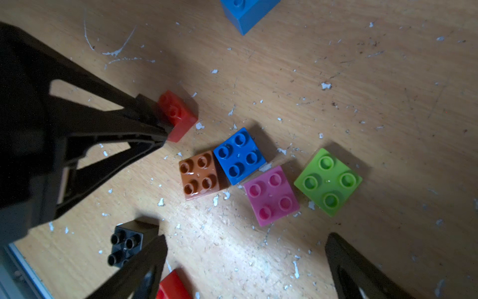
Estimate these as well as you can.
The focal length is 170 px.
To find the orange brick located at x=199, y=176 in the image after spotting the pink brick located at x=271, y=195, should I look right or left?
left

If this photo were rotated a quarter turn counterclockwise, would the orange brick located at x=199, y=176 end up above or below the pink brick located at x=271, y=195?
below

